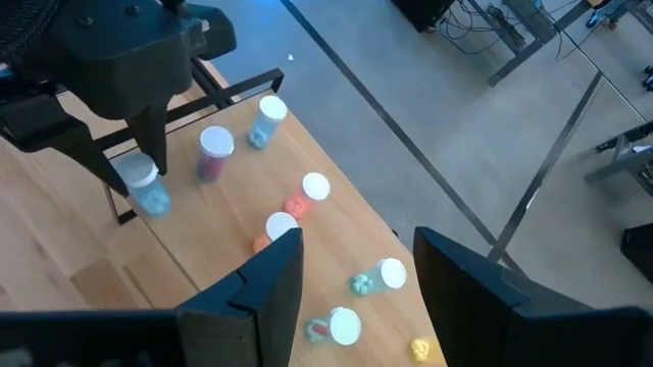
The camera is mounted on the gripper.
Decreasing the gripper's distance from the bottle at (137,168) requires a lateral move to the left.
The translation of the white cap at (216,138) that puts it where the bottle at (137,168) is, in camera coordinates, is 4.5 cm to the left, 2.7 cm down and 3.7 cm back.
